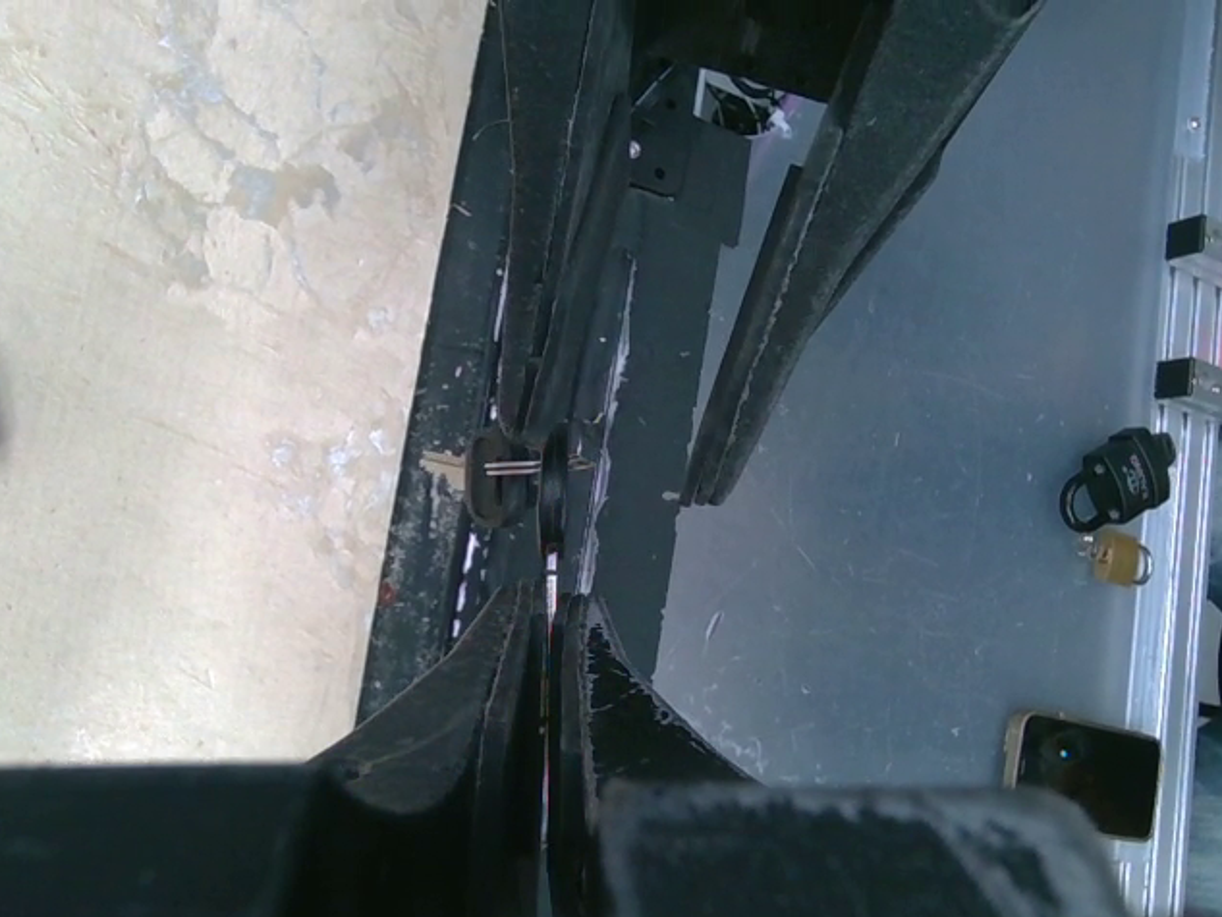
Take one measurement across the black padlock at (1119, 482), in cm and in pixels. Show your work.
Actual size ≈ 5.5 cm
Endpoints: (1100, 445), (1136, 516)
Apparent size = √((1136 − 1100)² + (516 − 445)²) = 80 px
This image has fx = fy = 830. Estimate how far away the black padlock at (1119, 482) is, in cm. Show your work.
Distance = focal length × actual size ÷ apparent size = 830 × 5.5 ÷ 80 = 57.1 cm
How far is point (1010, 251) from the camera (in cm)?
57.4
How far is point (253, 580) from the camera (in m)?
0.364
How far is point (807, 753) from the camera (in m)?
0.480
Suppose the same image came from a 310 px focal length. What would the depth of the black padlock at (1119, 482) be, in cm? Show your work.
Distance = focal length × actual size ÷ apparent size = 310 × 5.5 ÷ 80 = 21.3 cm
